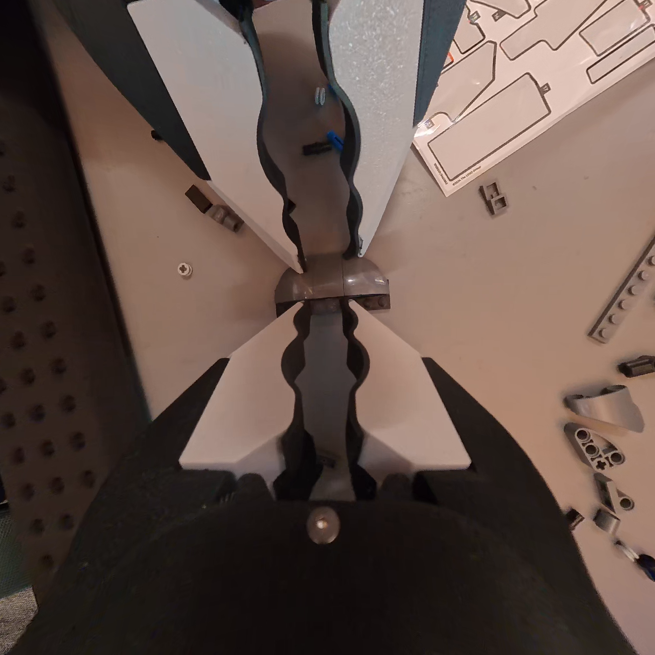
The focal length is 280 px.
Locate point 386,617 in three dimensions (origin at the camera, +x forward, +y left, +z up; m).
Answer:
(0.040, -0.008, -0.041)

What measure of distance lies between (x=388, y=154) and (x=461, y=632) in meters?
0.120

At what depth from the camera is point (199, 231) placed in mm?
171

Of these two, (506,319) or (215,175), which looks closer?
(215,175)

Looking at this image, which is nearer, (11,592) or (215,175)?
(215,175)

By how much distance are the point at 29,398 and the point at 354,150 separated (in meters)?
0.219

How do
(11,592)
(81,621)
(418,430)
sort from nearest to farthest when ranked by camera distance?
(81,621) → (418,430) → (11,592)

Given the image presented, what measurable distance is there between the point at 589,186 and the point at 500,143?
4.9cm

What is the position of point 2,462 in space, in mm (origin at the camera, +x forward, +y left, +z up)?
(167, 194, -80)

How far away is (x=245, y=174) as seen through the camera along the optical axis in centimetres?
9.7

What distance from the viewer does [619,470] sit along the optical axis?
0.465 ft

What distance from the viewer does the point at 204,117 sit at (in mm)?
82

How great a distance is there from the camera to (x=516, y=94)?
0.473ft

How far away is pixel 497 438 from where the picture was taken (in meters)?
0.069

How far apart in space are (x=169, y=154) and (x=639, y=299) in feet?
0.880

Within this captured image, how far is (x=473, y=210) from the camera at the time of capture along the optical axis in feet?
0.492

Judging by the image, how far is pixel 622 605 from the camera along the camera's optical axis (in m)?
0.142

